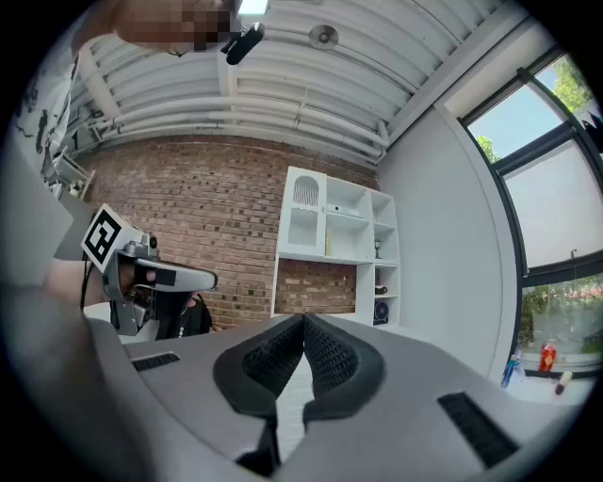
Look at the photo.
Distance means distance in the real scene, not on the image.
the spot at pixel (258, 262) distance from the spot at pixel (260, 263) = 1.8 cm.
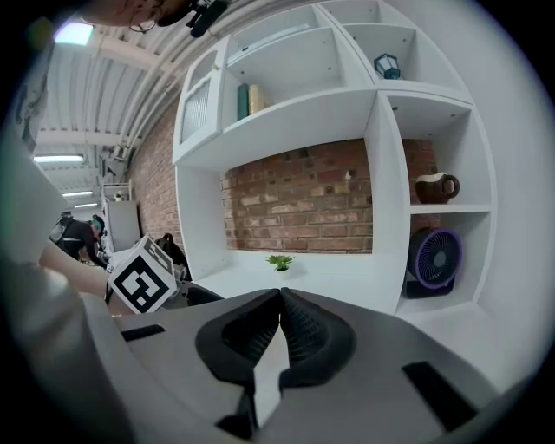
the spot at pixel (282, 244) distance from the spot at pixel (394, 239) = 49.6 cm.
